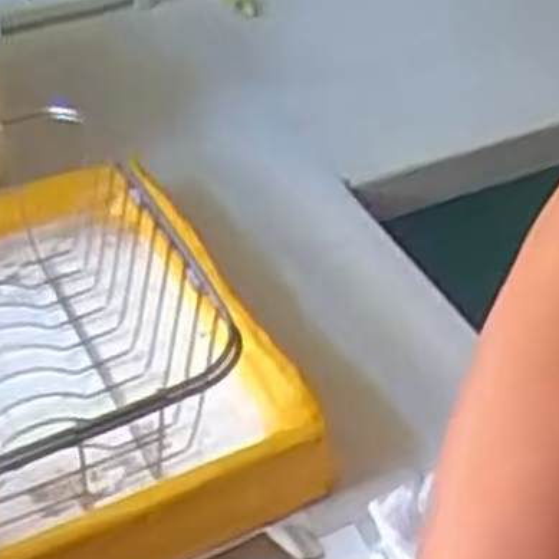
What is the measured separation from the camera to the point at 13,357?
0.66 m

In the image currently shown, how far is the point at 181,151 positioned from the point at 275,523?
1.280 feet

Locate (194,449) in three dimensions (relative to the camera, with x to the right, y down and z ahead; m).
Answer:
(-0.045, 0.091, 0.607)

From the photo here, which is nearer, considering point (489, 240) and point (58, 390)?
point (58, 390)

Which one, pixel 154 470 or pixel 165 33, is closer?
pixel 154 470

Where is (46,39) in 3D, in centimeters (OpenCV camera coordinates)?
(-21.1, -21.8, 101.8)

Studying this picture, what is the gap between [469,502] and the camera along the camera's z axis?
1.067ft

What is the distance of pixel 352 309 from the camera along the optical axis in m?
0.73

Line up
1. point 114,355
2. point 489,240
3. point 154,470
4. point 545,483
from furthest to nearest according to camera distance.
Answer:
point 489,240, point 114,355, point 154,470, point 545,483

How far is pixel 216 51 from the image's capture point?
3.308ft

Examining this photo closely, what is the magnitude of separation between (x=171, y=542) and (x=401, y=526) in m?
0.12

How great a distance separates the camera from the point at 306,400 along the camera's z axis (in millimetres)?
589

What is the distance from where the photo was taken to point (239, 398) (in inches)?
24.18

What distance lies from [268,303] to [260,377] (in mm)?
120

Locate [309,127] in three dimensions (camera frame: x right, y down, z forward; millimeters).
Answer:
(27, -135, 986)

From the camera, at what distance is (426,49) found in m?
1.05

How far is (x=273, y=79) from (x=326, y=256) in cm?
27.5

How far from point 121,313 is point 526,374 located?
40.3cm

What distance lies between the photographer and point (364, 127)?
99.9 centimetres

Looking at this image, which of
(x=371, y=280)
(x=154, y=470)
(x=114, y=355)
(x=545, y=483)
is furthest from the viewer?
(x=371, y=280)

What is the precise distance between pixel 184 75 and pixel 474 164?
0.902 ft

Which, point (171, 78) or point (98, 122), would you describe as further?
point (171, 78)

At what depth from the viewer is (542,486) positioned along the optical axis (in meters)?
0.33
